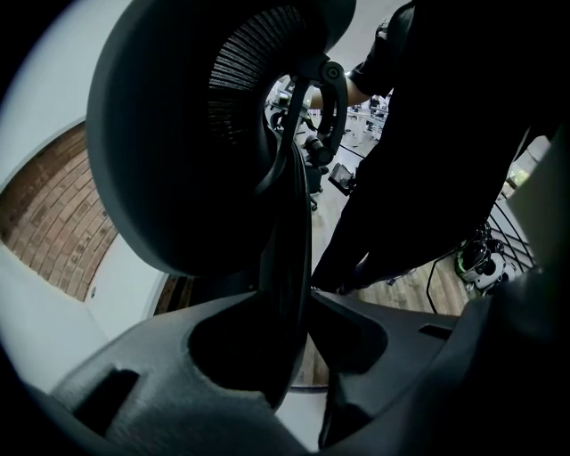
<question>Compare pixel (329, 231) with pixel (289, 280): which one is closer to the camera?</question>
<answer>Pixel (289, 280)</answer>
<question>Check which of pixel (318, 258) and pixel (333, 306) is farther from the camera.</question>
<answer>Pixel (318, 258)</answer>
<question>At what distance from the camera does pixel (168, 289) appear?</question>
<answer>87.1 cm</answer>
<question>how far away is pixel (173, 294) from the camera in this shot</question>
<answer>89.6 cm</answer>
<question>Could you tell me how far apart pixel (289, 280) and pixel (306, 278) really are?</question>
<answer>1.4 cm</answer>
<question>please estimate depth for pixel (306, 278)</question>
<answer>9.1 cm</answer>
